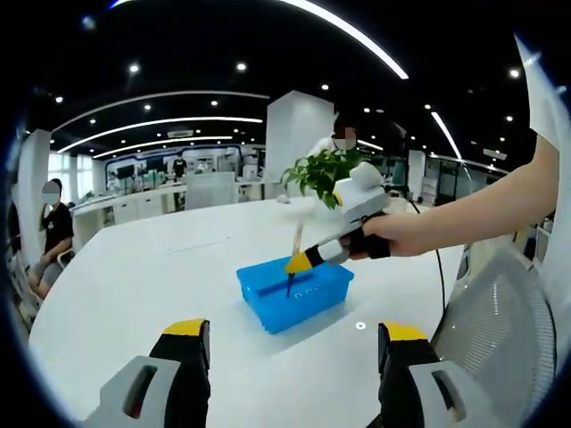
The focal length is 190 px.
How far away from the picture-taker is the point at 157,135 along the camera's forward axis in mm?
3675

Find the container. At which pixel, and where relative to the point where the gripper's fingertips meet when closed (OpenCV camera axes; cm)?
(278, 308), offset (-2.4, 3.9, 11.1)

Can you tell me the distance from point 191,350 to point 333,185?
739 millimetres

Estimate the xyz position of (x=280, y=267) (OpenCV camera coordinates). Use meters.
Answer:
(-0.027, 0.065, 0.346)

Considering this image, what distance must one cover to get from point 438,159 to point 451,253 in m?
5.13

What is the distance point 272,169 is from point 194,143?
2758 mm

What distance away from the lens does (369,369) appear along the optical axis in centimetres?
17.7

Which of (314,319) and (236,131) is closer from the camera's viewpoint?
(314,319)

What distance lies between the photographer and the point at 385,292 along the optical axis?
0.34m

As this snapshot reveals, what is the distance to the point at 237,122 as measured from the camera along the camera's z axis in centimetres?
445.5

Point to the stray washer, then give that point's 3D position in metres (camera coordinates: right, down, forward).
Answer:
(359, 326), at (0.101, 0.147, 0.254)

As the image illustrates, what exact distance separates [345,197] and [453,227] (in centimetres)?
15.3

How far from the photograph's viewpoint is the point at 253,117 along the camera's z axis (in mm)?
4272

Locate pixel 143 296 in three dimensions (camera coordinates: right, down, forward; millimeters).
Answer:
(-304, 129, 270)

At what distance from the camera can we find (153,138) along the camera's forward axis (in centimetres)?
366.1

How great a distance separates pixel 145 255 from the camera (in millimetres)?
428

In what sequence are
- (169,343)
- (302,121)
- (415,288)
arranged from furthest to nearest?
1. (302,121)
2. (415,288)
3. (169,343)

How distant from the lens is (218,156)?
4.59 metres

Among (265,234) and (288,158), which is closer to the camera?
(265,234)
